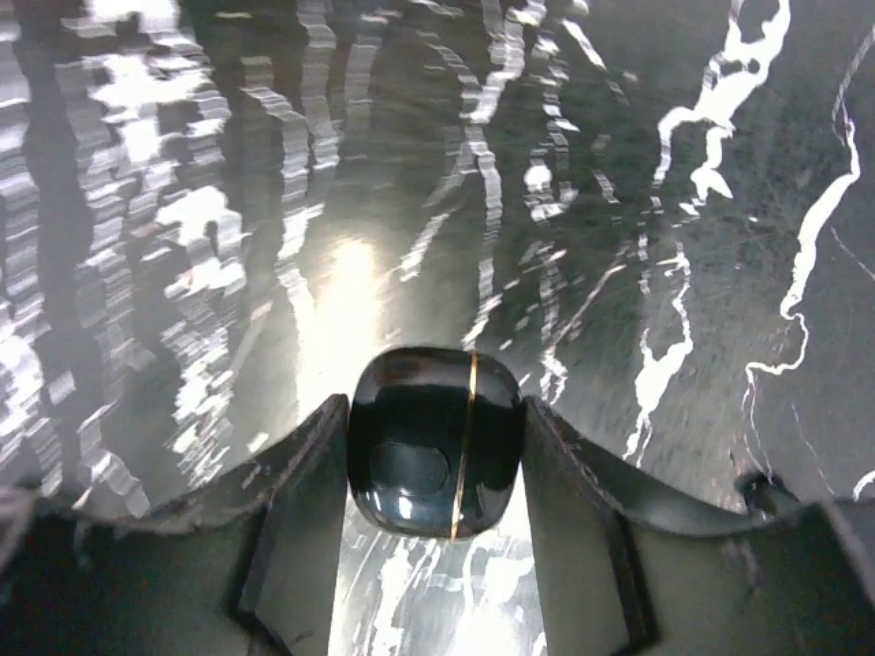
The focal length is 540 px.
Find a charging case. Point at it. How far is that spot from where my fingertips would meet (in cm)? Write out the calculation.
Where the fingertips would meet: pixel (436, 403), depth ≈ 14.9 cm
Charging case: pixel (434, 440), depth ≈ 12.6 cm
Ahead = object depth - fingertip depth = 12.6 - 14.9 = -2.3 cm
Right of the fingertips ≈ 0.0 cm
Down from the fingertips ≈ 0.6 cm
Total distance = sqrt(ahead^2 + right^2 + down^2) = sqrt((-2.3)^2 + 0.0^2 + 0.6^2) = 2.4 cm
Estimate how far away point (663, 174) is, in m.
0.180
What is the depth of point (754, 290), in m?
0.183
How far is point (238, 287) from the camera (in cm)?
22.1
